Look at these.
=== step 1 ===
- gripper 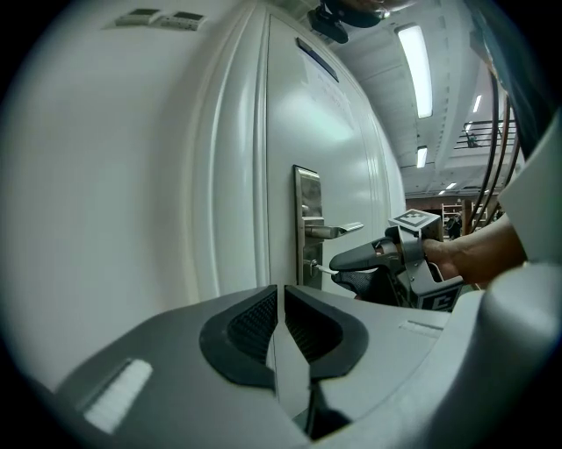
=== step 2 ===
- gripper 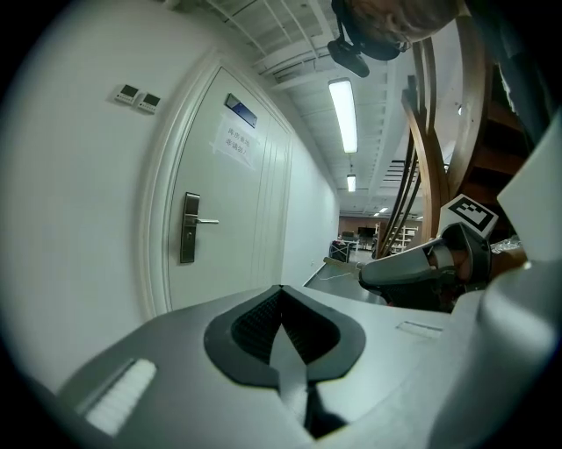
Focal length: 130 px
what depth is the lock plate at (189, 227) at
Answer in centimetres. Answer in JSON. {"answer_cm": 53.7}
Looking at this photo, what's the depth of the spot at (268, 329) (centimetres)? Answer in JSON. {"answer_cm": 8.4}
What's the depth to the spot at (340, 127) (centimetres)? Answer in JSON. {"answer_cm": 123.8}
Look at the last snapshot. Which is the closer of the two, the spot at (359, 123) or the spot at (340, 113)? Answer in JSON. {"answer": "spot at (340, 113)"}
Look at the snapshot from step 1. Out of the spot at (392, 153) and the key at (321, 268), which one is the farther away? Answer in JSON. {"answer": "spot at (392, 153)"}
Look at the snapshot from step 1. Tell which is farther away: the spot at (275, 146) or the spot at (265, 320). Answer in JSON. {"answer": "spot at (275, 146)"}
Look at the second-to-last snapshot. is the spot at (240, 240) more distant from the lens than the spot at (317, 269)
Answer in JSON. {"answer": false}
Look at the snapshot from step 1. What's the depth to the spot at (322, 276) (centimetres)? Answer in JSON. {"answer_cm": 28.5}
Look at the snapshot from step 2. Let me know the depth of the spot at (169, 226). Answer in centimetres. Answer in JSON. {"answer_cm": 46.8}
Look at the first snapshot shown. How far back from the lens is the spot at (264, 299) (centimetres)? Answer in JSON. {"answer_cm": 8.7}
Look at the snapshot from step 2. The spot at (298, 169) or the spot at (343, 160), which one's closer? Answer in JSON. {"answer": "spot at (298, 169)"}
